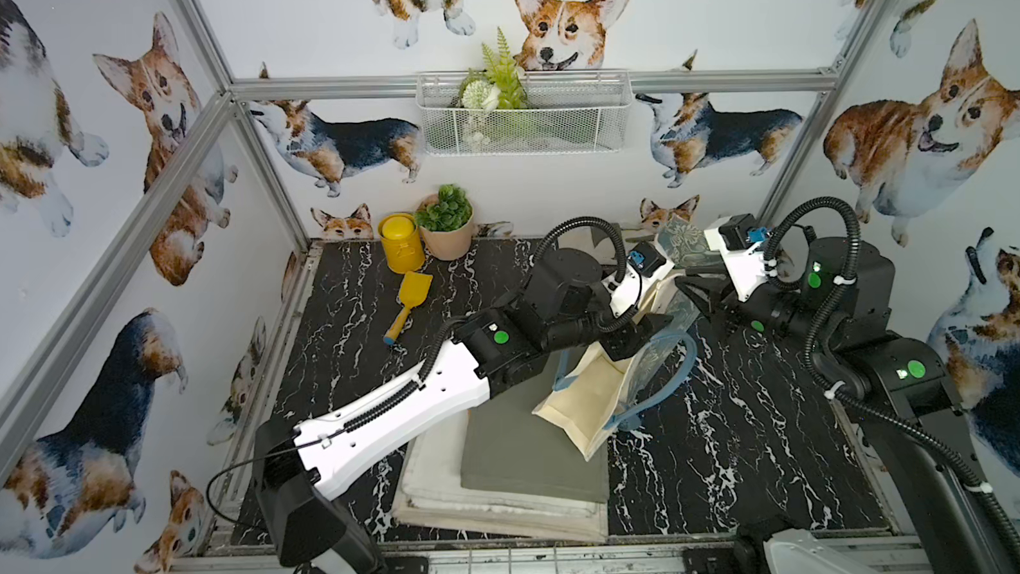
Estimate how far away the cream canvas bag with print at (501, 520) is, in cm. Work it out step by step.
Opposite edges: (394, 511), (608, 528)
Physical span: about 35.6 cm
Span in pixels = sqrt((608 - 394)^2 + (528 - 511)^2) = 215 px
Focal length: about 480 px
Distance from the camera = focal length * physical span / span in pixels = 480 * 35.6 / 215 = 79.5 cm
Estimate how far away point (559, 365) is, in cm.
78.7
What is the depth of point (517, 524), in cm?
78.7
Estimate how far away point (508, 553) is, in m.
0.785
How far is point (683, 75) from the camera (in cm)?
96.1
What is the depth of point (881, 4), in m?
0.834
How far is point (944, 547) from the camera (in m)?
0.403
